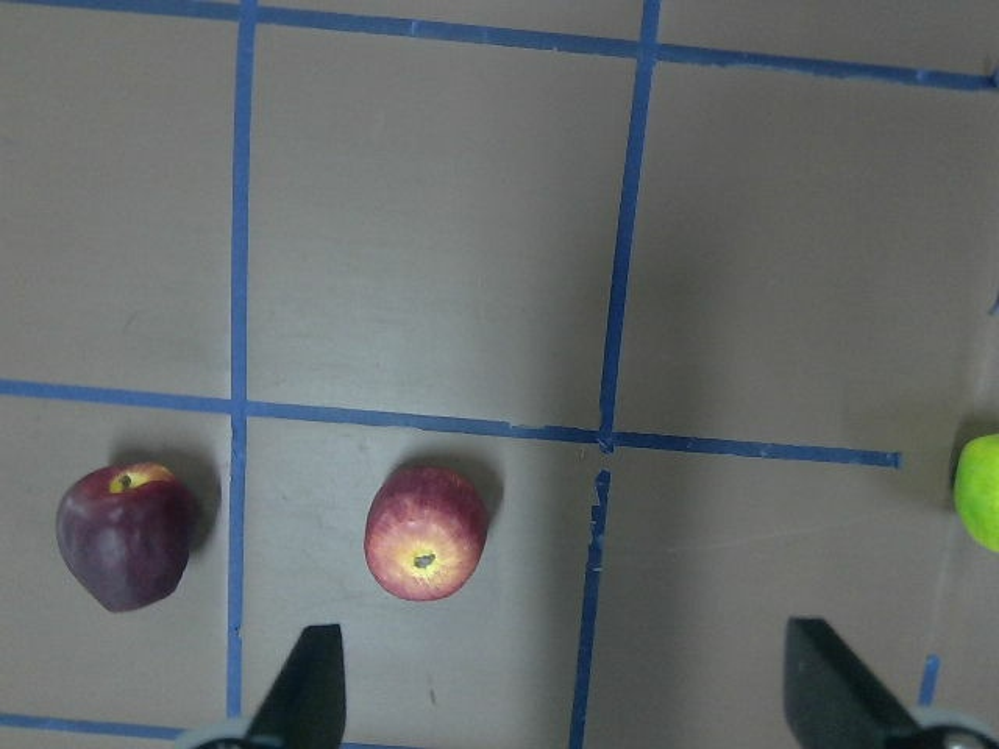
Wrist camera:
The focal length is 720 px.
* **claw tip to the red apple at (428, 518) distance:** 10.4 in.
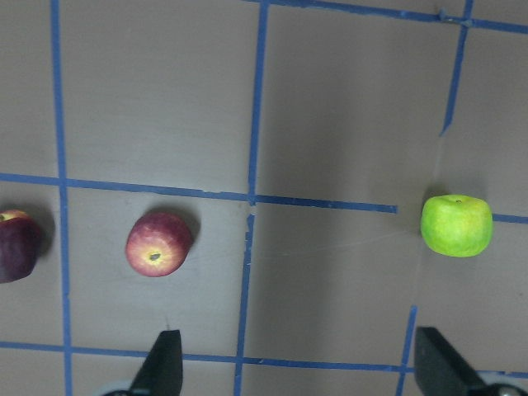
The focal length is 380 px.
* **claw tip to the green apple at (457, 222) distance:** 13.9 in.
